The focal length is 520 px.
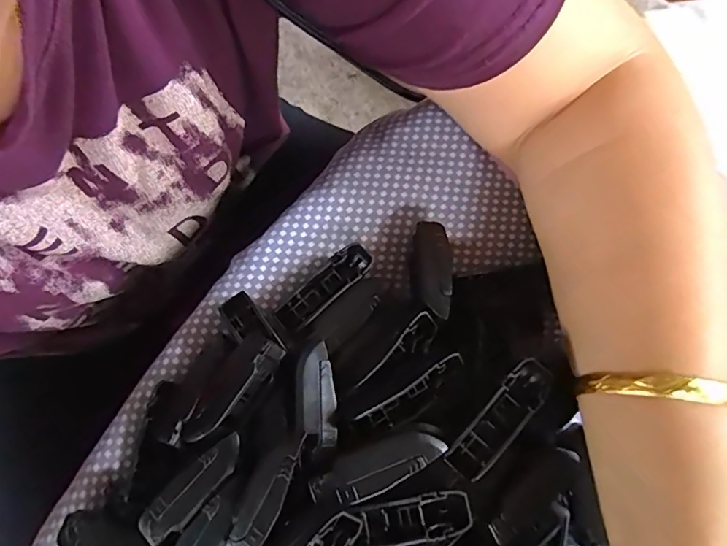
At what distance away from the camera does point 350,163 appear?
285 millimetres

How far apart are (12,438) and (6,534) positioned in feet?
0.27

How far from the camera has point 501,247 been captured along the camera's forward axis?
280 mm

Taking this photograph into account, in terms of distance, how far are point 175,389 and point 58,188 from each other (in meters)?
0.11

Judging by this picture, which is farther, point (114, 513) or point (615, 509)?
point (114, 513)

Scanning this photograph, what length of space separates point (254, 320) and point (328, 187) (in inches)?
3.33

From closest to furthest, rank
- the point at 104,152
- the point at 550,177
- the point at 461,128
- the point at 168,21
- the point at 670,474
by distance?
the point at 670,474, the point at 168,21, the point at 104,152, the point at 550,177, the point at 461,128

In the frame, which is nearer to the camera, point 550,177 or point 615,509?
point 615,509

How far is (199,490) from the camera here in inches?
8.15

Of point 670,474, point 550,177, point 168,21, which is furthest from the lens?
point 550,177

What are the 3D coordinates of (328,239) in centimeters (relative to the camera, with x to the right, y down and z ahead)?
(-2.0, -1.8, 27.2)

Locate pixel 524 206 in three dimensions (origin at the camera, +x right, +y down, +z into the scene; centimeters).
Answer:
(8.3, -3.5, 28.0)

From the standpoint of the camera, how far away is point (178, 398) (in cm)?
23.1

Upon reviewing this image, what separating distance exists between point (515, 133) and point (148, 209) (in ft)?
0.64

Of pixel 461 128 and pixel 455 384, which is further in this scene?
pixel 461 128

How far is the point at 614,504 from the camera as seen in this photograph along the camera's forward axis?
0.649 feet

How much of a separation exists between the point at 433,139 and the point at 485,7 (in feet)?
0.30

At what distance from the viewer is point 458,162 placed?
28.5 cm

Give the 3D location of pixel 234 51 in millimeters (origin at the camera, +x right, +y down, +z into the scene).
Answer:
(-59, -101, 235)

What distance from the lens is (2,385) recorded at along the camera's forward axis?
46.6 centimetres

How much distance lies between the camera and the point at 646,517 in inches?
7.26

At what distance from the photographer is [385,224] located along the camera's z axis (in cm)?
27.6

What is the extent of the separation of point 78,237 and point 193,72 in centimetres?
10.6
